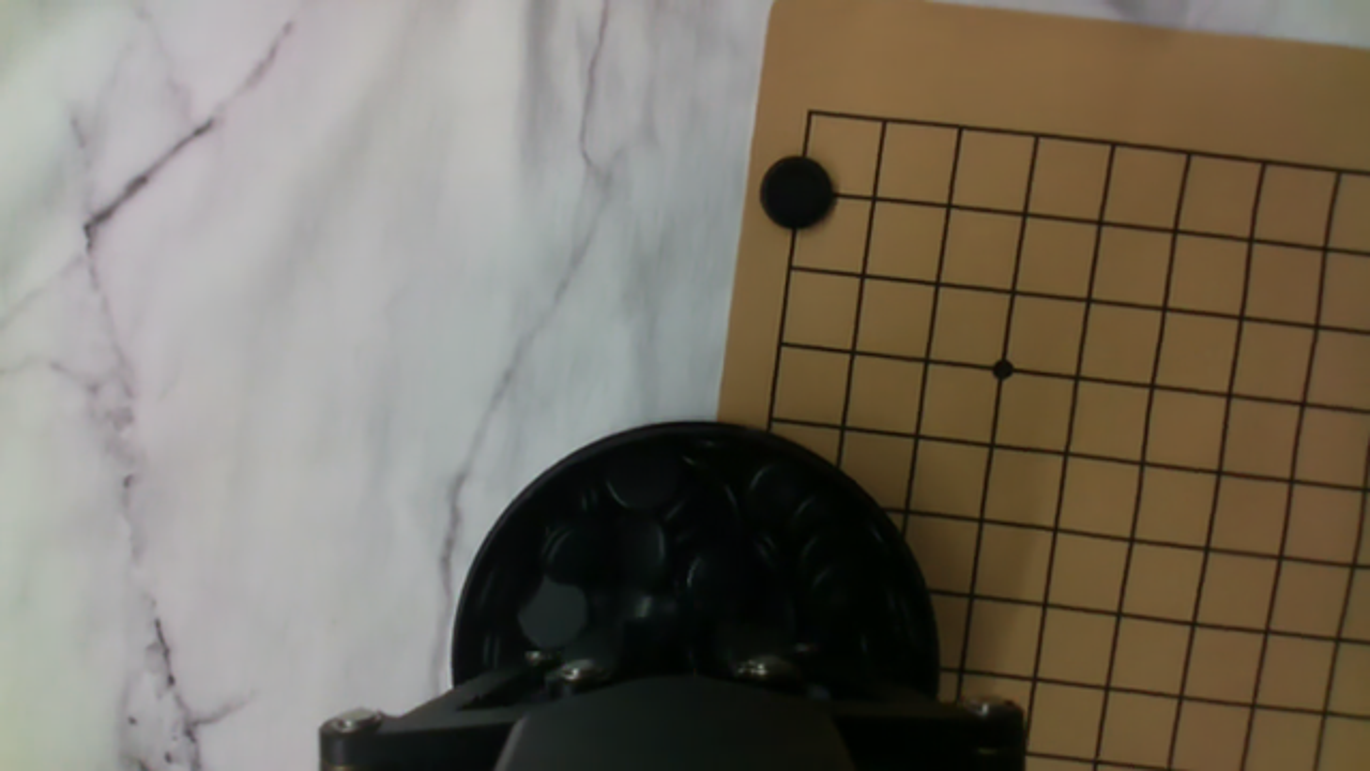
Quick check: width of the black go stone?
22 millimetres.

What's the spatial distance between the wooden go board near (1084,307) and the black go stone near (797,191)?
93 millimetres.

